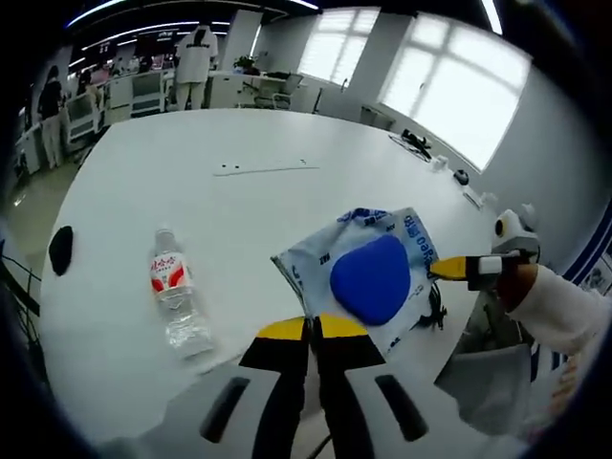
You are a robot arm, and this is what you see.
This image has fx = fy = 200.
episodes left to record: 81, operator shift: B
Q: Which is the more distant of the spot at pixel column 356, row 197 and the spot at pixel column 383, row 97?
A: the spot at pixel column 383, row 97
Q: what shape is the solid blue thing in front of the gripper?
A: It's a flat, rounded shape, roughly a triangle with soft corners.
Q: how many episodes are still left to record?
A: 81 episodes
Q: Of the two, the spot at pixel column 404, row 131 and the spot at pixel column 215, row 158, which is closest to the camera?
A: the spot at pixel column 215, row 158
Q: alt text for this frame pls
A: Fisheye view from a gripper over a white table in an office, with a plastic bottle and a blue object on a wrapper.
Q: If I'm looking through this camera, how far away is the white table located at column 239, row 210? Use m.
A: 0.357 metres
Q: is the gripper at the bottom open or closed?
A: Looks closed, or nearly so
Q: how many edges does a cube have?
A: A cube has 12 edges.
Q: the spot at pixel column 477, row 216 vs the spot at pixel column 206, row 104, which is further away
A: the spot at pixel column 206, row 104
